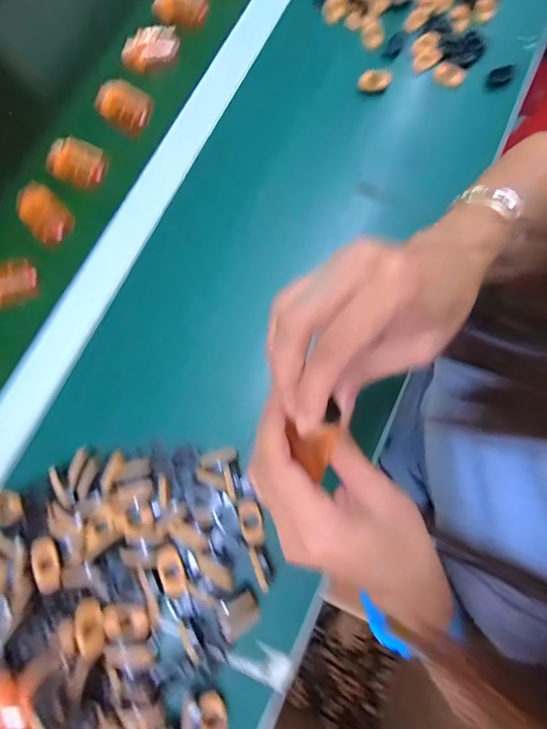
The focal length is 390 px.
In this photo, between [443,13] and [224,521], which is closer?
[224,521]

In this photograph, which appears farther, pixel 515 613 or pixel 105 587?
pixel 105 587

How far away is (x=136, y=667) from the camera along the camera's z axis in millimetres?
305

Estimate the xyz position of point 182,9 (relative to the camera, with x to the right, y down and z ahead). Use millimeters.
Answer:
(-111, -434, 476)

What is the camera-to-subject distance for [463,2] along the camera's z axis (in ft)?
1.525

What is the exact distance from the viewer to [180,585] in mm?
320

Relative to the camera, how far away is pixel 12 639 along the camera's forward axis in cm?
30.0

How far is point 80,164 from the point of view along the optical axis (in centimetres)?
41.6

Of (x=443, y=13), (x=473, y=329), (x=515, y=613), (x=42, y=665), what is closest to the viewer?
(x=515, y=613)

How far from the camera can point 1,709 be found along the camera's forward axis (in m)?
0.274

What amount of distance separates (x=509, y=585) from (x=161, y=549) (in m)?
0.252

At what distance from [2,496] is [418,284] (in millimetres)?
376

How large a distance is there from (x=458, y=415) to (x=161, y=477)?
0.807 ft

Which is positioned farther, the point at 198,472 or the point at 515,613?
the point at 198,472

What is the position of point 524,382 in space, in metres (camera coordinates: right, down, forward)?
(0.123, 0.009, 0.190)

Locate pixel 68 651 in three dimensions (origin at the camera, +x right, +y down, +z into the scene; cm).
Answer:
(-15.6, 21.9, 29.8)

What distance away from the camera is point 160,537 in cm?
32.8

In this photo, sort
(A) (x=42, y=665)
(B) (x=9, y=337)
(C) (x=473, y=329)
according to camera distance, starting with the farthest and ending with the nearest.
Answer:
(B) (x=9, y=337), (A) (x=42, y=665), (C) (x=473, y=329)

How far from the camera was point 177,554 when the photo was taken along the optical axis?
12.78 inches

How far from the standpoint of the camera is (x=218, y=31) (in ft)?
2.224

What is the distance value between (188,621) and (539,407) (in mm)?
304

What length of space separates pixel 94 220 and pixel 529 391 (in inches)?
39.23

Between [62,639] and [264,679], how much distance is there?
0.535ft
